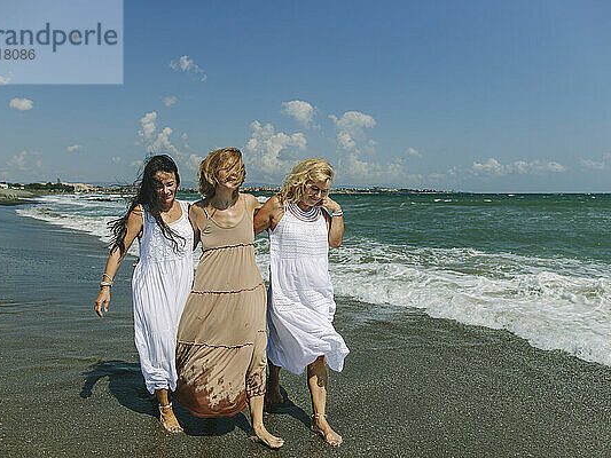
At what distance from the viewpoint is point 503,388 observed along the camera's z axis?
430cm

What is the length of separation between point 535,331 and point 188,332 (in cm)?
439

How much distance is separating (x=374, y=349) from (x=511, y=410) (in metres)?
1.60

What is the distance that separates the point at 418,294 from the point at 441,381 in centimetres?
343

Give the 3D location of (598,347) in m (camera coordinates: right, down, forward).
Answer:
(3.04, 1.23, 5.29)

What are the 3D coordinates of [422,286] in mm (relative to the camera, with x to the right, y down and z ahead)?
(1909, 947, 8286)

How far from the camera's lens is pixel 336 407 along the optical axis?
384 centimetres

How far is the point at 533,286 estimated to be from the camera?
821 cm

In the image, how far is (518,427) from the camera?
11.8 feet

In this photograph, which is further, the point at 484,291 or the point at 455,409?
the point at 484,291

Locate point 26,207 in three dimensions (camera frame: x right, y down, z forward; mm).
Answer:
(-18433, -1399, 32982)

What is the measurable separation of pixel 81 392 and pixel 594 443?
369cm

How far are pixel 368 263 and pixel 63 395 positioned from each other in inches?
300

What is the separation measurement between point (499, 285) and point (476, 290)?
2.08ft

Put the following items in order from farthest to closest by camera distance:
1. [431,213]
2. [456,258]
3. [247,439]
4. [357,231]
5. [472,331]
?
[431,213] > [357,231] > [456,258] > [472,331] > [247,439]

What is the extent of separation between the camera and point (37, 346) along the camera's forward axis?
483cm

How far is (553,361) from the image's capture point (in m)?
4.99

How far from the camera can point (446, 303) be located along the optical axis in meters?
7.24

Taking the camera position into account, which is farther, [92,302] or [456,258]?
[456,258]

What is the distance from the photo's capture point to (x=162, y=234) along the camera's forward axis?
328 cm

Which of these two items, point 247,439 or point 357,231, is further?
point 357,231

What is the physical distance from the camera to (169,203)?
10.9 ft

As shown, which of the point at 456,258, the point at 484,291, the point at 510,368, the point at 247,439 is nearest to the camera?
the point at 247,439
